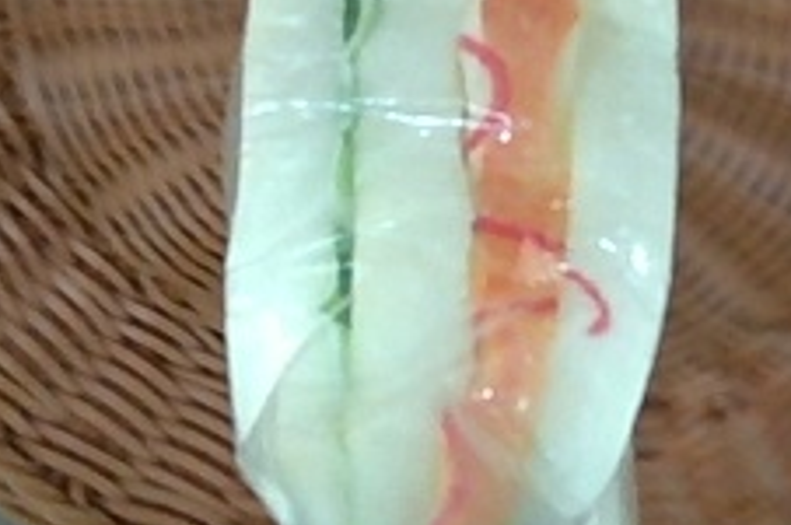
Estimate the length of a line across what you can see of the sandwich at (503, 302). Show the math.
True span ≈ 4.5 cm
Opposite edges: (225, 287), (665, 311)
Apparent span = √((665 − 225)² + (311 − 287)²) = 441 px
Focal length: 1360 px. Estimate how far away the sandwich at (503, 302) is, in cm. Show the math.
Depth = focal length × true span / apparent span = 1360 × 4.5 / 441 = 13.9 cm
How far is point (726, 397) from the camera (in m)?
0.31
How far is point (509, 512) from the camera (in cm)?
12.8
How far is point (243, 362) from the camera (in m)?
0.14
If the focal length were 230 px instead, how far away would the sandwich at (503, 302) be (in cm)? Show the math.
Depth = focal length × true span / apparent span = 230 × 4.5 / 441 = 2.3 cm
